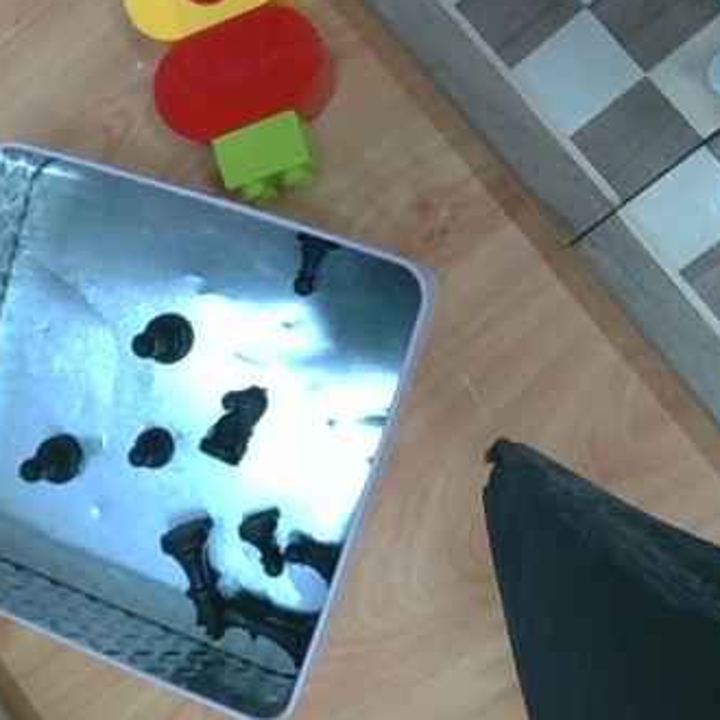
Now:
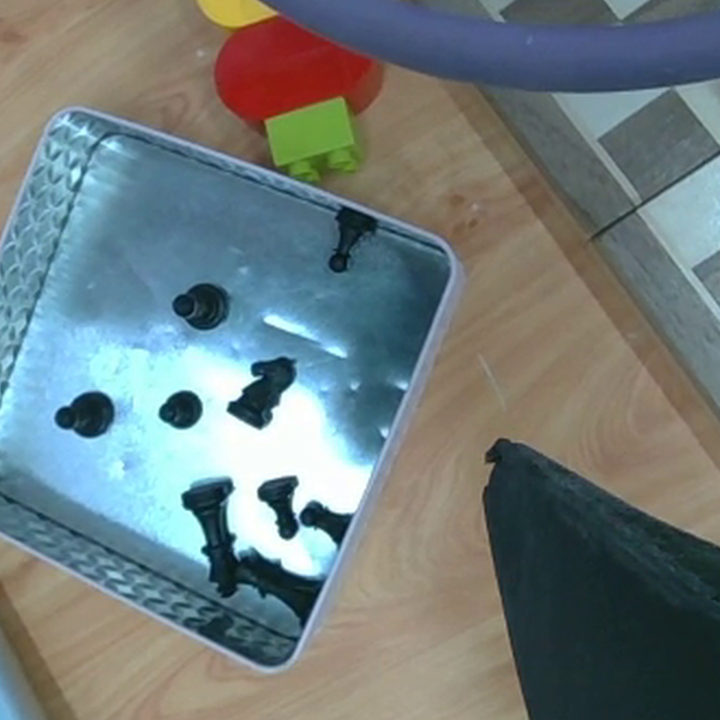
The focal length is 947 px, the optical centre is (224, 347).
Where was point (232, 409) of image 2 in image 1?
[204, 446]
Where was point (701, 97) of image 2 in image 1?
[677, 84]
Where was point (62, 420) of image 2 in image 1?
[27, 470]
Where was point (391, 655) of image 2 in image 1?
[391, 686]
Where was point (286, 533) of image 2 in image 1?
[272, 570]
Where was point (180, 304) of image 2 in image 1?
[140, 338]
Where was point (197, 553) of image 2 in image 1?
[182, 596]
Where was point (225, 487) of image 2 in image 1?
[206, 526]
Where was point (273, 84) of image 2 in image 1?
[217, 101]
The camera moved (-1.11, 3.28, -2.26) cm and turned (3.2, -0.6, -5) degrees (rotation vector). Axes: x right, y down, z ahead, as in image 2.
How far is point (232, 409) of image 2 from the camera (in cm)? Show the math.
Same point in image 1: (204, 446)
Lens distortion: small
Without the rotation = (204, 446) rotated by (-3.2, 0.6, 5) degrees = (203, 498)
Parallax in y = 498 − 409 = 89 px
Pixels from centre = 498 − 347 = 151 px
Depth = (focal length × move down − pixels from centre × move ahead) / parallax = (947 × 3.28 − 151 × (-2.26)) / 89 = (3106.16 − (-341.26)) / 89 = 3447.42 / 89 = 38.7 cm
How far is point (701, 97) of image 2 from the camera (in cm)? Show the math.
Same point in image 1: (677, 84)
Lens distortion: small
Without the rotation = (677, 84) rotated by (-3.2, 0.6, 5) degrees = (702, 179)
Parallax in y = 179 − 97 = 82 px
Pixels from centre = 179 − 347 = -168 px
Depth = (focal length × move down − pixels from centre × move ahead) / parallax = (947 × 3.28 − (-168) × (-2.26)) / 82 = (3106.16 − 379.68) / 82 = 2726.48 / 82 = 33.2 cm
